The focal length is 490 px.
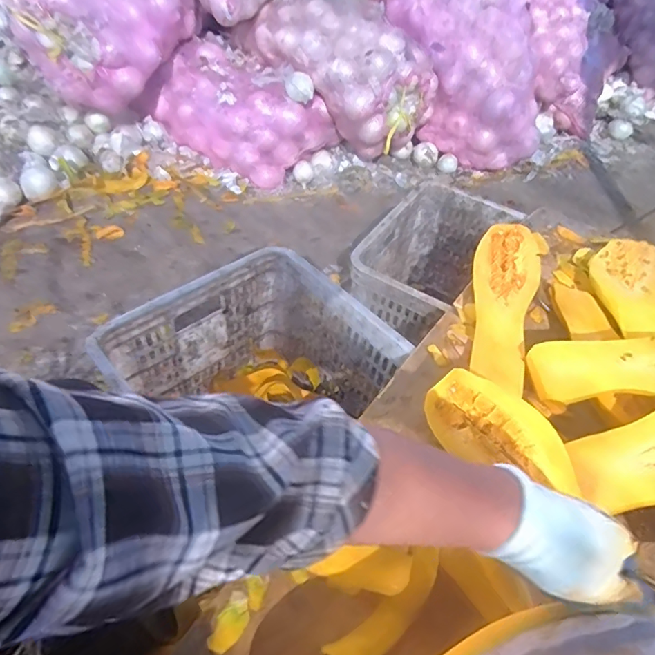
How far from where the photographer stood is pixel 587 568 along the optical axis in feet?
1.058

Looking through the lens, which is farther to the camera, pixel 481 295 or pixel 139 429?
pixel 481 295

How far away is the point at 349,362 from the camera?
2.777ft

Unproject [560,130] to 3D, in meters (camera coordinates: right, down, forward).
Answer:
(0.934, -0.790, 1.981)

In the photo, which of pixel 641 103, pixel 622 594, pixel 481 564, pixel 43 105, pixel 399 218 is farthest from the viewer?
pixel 641 103

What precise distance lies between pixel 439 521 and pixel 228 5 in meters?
1.626

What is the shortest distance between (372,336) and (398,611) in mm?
398

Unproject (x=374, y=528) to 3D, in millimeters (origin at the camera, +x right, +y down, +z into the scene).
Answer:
(28, 120, 295)

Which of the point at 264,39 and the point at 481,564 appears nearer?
the point at 481,564

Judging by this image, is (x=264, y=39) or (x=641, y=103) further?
(x=641, y=103)

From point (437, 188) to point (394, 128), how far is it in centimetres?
52.7

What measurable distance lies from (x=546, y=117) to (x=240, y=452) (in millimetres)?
2157

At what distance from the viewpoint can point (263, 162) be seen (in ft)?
4.989

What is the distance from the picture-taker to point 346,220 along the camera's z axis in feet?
4.922

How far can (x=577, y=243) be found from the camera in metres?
0.945

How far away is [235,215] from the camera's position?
146.3 centimetres

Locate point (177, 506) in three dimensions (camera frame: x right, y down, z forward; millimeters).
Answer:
(-61, 72, 200)

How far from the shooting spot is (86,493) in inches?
6.78

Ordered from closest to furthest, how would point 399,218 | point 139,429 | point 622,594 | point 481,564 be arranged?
point 139,429 < point 622,594 < point 481,564 < point 399,218

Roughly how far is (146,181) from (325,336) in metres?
0.945

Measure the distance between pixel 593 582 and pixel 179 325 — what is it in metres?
0.646

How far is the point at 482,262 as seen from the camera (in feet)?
2.645

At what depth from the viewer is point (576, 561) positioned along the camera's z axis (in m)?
0.321
